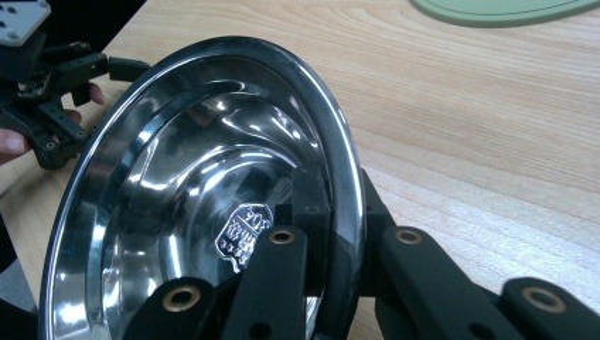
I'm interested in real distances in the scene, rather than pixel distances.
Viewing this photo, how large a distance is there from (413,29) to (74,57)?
1.043ft

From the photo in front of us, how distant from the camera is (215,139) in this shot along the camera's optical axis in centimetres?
14.8

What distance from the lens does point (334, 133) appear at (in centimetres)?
8.0

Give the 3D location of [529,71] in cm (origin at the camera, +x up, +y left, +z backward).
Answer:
(5.2, -12.3, -16.3)

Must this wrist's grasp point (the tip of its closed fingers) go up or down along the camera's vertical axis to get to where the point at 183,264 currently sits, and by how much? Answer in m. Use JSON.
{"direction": "down", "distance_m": 0.040}

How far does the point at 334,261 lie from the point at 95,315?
108 mm

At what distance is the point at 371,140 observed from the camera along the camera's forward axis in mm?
184

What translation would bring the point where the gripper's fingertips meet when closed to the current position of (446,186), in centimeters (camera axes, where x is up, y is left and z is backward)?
(-0.2, -6.5, -4.1)

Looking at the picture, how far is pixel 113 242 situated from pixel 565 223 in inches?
7.76

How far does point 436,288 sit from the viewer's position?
0.055 metres

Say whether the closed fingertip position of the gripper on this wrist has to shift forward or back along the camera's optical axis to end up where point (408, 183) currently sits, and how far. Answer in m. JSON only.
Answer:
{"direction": "forward", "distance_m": 0.050}

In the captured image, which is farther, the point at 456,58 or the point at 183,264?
the point at 456,58

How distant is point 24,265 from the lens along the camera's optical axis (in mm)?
280

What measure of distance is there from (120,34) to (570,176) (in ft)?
1.794

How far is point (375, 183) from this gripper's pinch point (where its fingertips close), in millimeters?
67

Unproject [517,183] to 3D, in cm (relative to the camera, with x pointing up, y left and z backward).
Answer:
(-0.6, -10.0, -14.1)

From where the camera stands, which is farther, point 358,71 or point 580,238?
point 358,71

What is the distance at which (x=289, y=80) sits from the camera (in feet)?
0.292

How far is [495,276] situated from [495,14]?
0.153 meters

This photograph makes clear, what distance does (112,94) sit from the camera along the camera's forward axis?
1.213ft

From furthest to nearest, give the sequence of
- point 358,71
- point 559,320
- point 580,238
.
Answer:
point 358,71, point 580,238, point 559,320

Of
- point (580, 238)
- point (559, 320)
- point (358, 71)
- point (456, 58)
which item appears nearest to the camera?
point (559, 320)

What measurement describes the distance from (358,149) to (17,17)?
27.3cm

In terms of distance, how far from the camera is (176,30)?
379 mm

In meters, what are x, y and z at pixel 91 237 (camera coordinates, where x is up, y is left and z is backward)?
(-0.030, 0.092, -0.136)

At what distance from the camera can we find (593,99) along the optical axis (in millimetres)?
143
